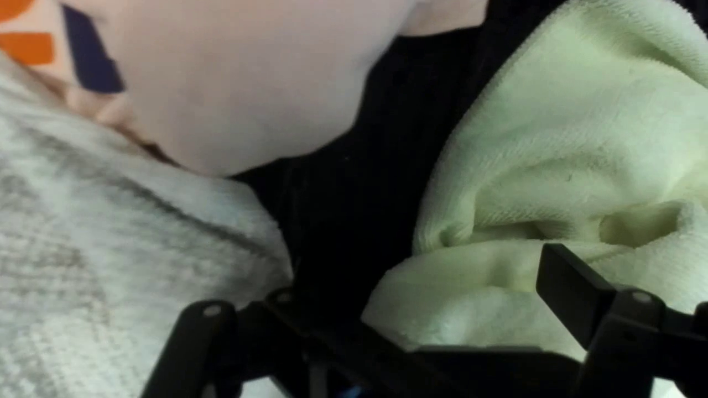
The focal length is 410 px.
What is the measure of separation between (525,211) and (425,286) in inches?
2.46

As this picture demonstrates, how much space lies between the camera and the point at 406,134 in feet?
0.638

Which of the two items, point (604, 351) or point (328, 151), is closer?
point (604, 351)

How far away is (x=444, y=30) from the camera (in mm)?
187

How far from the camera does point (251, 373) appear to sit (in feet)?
0.374

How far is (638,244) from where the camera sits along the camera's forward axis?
0.637 ft

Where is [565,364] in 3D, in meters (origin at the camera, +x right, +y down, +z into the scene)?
(0.047, 0.036, 0.091)

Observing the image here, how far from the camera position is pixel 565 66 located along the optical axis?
0.197 metres

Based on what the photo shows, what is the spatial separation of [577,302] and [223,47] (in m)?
0.132

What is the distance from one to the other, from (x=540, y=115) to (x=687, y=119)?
0.247 ft

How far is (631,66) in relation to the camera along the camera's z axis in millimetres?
199

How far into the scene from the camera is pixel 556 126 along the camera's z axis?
19.3cm

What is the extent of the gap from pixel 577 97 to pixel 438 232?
94mm

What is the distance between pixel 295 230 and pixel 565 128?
5.40 inches

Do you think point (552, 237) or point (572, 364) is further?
point (552, 237)

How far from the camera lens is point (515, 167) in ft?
0.627

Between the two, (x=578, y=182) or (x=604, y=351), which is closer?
(x=604, y=351)

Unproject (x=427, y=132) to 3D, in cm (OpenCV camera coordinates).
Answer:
(3.4, -3.4, 19.6)

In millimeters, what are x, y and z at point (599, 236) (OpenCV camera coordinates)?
(120, 17, 201)

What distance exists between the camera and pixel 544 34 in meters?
0.197
